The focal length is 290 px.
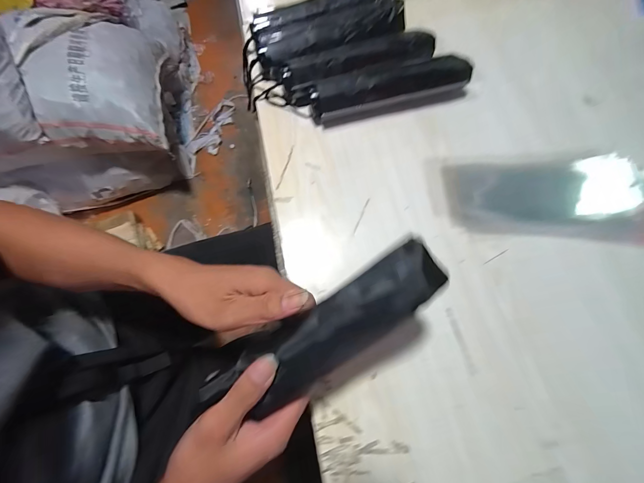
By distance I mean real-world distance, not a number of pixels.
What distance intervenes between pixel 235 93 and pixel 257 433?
4.922 ft

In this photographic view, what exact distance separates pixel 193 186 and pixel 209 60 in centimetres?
78.2

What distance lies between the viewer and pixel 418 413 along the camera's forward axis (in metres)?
0.315

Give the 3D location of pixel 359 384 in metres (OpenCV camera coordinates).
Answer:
(0.042, 0.163, 0.326)

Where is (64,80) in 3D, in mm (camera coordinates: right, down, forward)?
(-744, -466, 829)

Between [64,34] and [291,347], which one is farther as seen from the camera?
[64,34]

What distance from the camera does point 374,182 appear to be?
402mm

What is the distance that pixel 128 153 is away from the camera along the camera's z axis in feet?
3.377

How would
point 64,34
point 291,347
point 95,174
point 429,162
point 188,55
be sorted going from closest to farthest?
point 291,347 < point 429,162 < point 64,34 < point 95,174 < point 188,55

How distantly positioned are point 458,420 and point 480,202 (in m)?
0.269

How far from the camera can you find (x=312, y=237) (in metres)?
0.386

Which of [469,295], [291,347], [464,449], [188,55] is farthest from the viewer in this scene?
[188,55]

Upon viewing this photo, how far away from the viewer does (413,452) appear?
0.303 metres

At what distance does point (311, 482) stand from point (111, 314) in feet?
2.597

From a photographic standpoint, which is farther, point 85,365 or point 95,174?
point 95,174

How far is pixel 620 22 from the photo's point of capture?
48.3 cm

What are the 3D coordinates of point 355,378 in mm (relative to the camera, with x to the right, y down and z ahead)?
(39, 157, 327)

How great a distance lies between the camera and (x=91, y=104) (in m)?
0.867

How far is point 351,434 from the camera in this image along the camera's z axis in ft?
1.012

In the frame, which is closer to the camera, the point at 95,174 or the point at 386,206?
the point at 386,206

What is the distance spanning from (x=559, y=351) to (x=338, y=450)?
0.918ft

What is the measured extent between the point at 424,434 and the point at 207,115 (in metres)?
1.491

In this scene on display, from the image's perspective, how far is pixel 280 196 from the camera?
0.401 m
